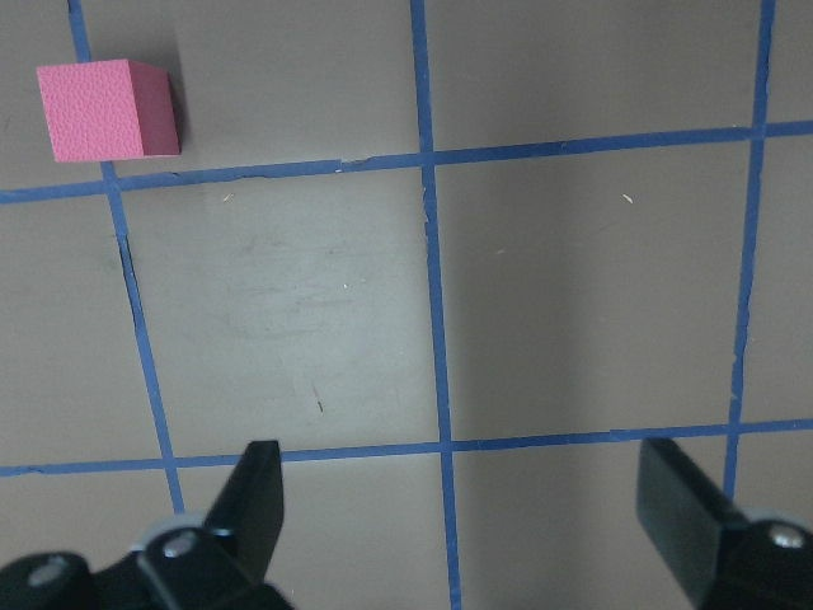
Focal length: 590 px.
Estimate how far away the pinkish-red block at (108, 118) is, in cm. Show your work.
Physical size ≈ 5.9 cm
Opposite edges: (103, 61), (112, 159)
Size in pixels = √((112 - 103)² + (159 - 61)²) = 98 px
Depth = focal length × physical size / size in pixels = 590 × 5.9 / 98 = 35.5 cm
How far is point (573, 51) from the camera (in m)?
0.41
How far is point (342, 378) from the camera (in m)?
0.48
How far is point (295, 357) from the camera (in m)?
0.48
